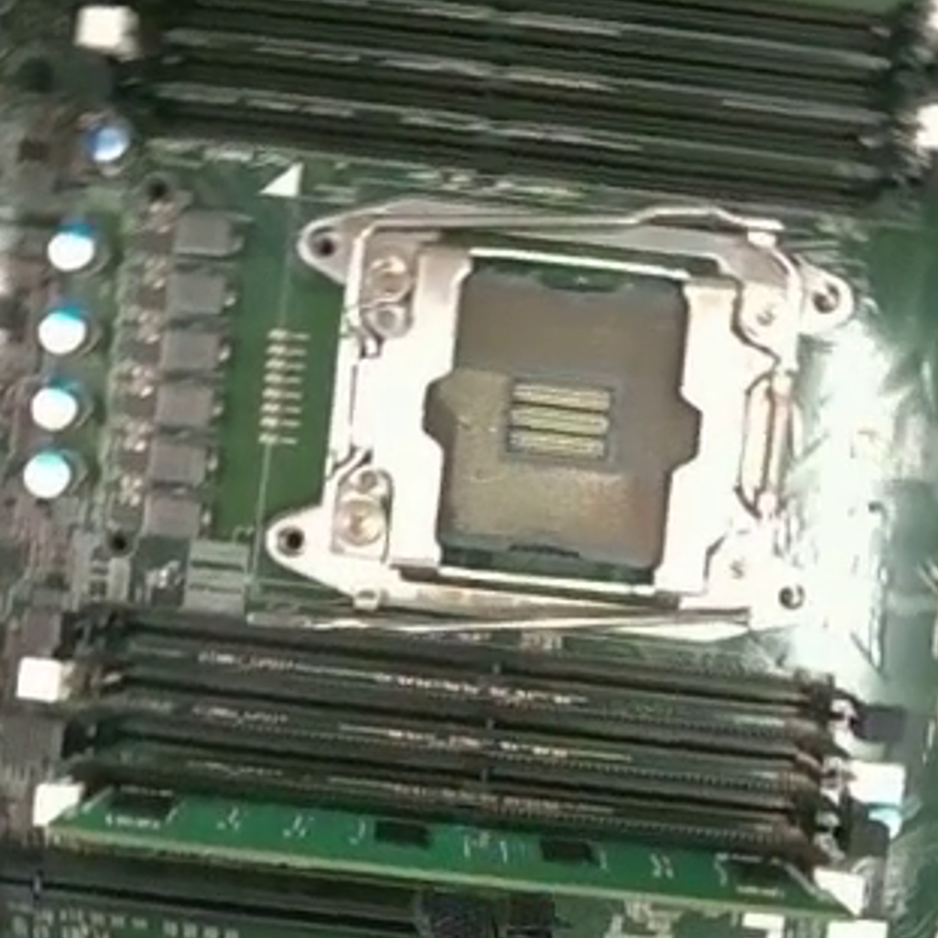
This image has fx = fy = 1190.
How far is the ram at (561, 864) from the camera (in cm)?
20.6
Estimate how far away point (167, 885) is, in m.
0.224
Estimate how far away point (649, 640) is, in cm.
22.3
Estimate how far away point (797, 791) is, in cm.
22.1
